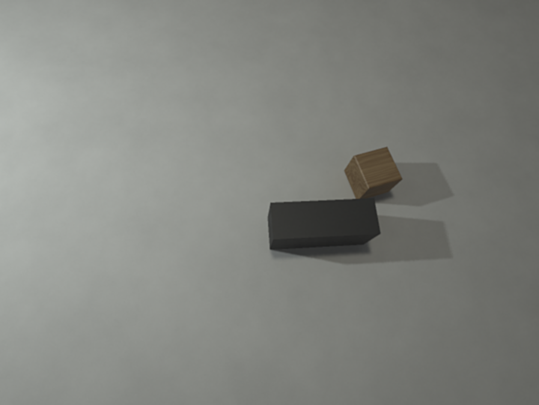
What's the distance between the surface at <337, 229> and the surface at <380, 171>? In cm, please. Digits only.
9

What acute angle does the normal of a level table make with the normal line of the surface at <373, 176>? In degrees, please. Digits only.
0

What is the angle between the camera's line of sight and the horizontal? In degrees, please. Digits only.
70

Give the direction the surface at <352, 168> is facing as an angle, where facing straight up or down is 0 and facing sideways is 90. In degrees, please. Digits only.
90

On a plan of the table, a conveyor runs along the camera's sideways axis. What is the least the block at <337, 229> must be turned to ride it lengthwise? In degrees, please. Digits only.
4

